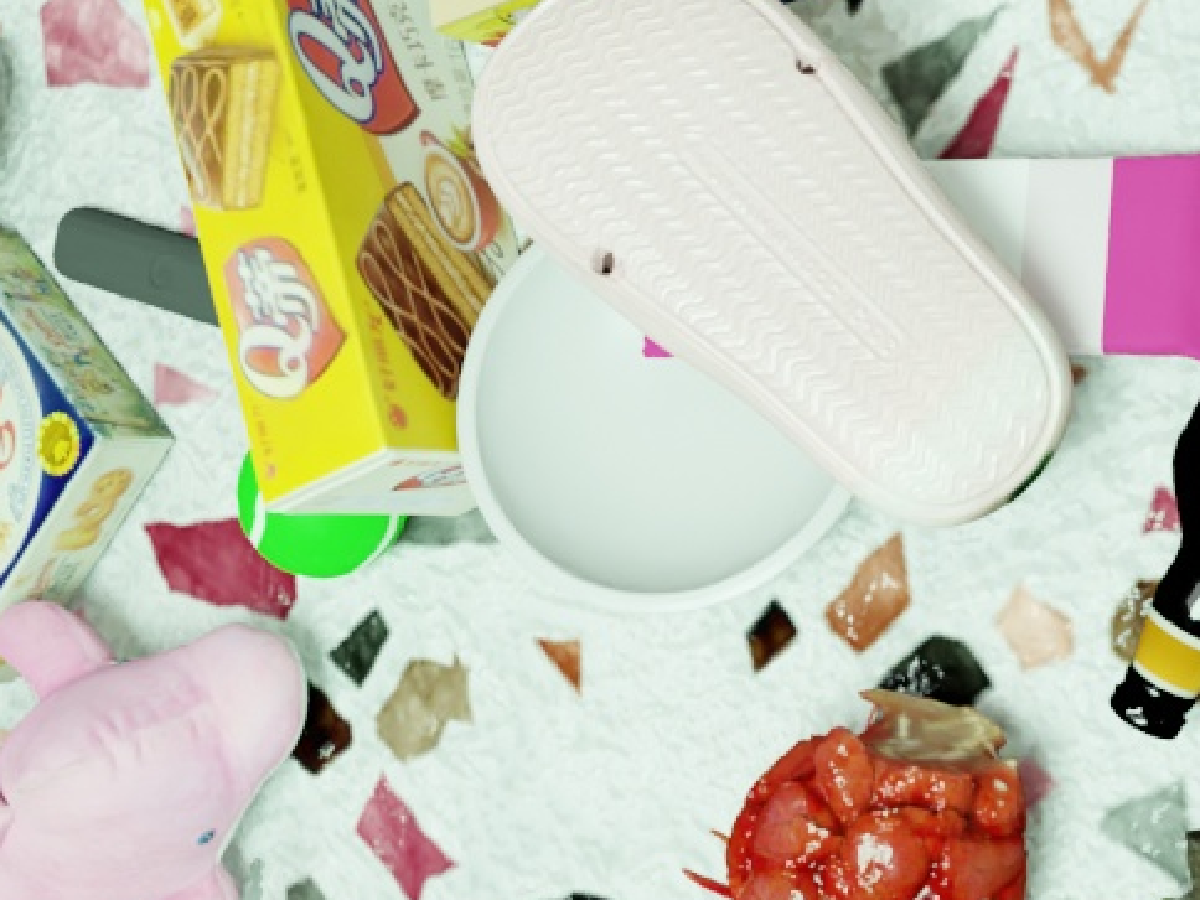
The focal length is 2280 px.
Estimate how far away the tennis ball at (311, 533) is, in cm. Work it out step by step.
Opposite edges: (238, 472), (404, 532)
Real size ≈ 6.7 cm
Size in the image = sqrt((404 - 238)^2 + (532 - 472)^2) = 177 px
Depth = focal length * real size / size in the image = 2280 * 6.7 / 177 = 86.3 cm
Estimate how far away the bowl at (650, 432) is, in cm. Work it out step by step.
Opposite edges: (475, 324), (792, 564)
Real size ≈ 13.6 cm
Size in the image = sqrt((792 - 475)^2 + (564 - 324)^2) = 398 px
Depth = focal length * real size / size in the image = 2280 * 13.6 / 398 = 77.9 cm
